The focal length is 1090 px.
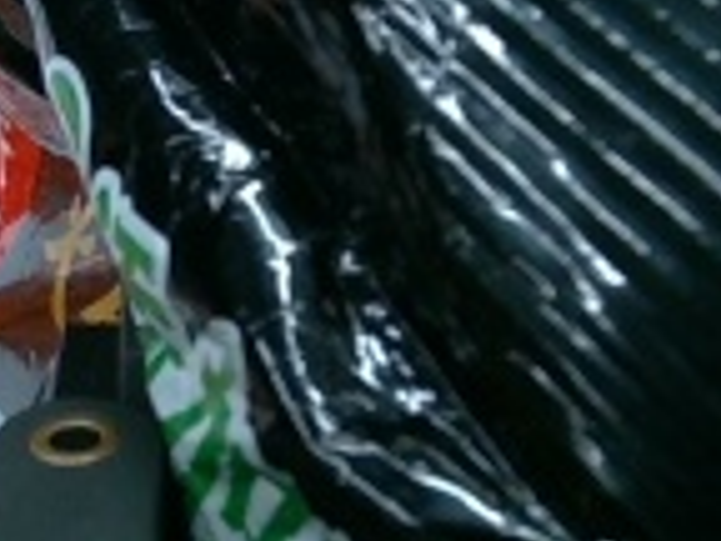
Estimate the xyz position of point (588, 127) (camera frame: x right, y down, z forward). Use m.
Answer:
(0.012, -0.008, 0.060)

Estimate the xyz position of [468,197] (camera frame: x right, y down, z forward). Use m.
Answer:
(0.006, -0.004, 0.060)

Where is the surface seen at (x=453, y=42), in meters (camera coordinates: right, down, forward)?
(0.005, -0.013, 0.061)

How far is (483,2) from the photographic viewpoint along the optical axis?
0.061 metres

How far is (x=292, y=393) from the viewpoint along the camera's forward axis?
2.56 inches

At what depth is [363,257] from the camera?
6.7cm

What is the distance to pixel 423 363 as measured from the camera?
0.211ft

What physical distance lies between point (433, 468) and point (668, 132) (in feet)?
0.072

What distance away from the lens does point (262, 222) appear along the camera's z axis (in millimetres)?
68

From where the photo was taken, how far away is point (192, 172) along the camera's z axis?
70mm

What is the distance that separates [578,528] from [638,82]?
0.077 feet

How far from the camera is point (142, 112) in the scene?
72 mm

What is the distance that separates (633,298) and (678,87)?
1.1 centimetres

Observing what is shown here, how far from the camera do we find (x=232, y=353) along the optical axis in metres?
0.069

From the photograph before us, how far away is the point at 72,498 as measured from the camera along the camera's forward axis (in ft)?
0.233
